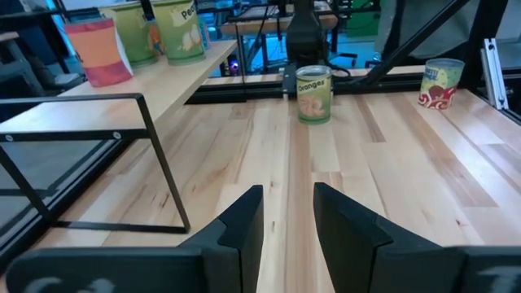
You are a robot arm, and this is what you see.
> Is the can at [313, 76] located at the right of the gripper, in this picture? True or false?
true
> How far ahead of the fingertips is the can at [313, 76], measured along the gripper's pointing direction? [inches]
16.1
